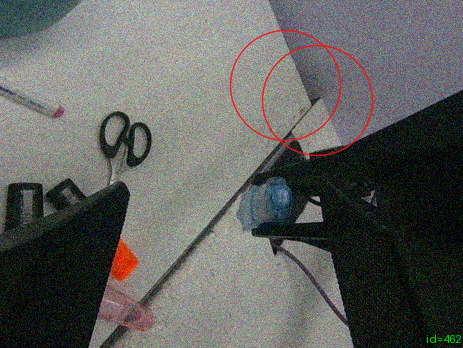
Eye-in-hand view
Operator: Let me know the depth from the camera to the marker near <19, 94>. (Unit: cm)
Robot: 26.6 cm
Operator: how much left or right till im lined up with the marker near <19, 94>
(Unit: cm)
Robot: Left 17.3 cm
